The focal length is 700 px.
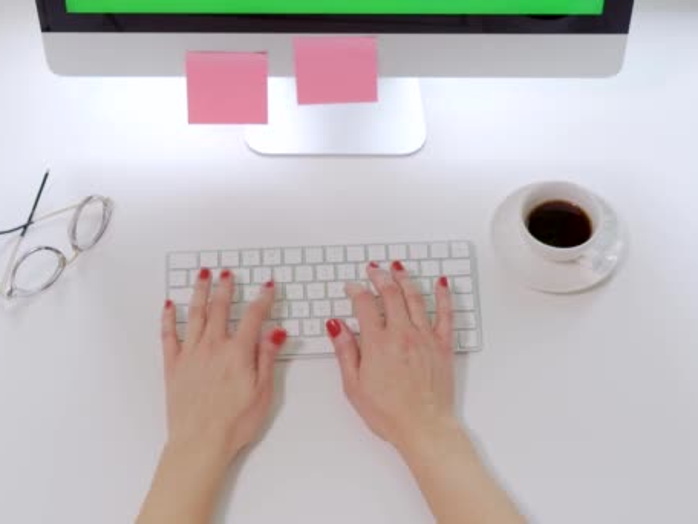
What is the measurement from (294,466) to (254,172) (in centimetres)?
31

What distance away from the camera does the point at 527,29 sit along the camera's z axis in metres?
0.64

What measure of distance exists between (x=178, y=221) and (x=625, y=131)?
501 mm

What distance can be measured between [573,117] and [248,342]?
0.44 m

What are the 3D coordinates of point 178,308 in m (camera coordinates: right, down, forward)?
(-0.17, 0.05, 0.69)

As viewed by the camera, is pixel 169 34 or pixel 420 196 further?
pixel 420 196

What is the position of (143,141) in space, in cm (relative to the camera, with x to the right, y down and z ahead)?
(-23, -13, 77)

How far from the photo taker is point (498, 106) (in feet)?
2.62

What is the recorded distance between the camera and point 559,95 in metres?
0.80

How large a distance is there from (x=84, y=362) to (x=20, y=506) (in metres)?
0.14

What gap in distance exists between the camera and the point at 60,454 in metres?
0.64

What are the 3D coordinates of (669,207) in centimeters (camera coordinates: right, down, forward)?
(34, -6, 74)

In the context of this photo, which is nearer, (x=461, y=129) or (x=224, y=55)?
(x=224, y=55)

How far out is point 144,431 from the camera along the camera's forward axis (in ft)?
2.11

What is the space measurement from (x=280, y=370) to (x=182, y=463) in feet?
0.40

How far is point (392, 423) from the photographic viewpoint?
63 cm

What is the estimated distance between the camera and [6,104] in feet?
2.57

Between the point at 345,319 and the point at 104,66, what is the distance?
1.08ft

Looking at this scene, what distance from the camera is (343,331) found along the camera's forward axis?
666 millimetres

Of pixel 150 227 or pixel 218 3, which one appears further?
pixel 150 227

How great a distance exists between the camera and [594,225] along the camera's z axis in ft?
2.16
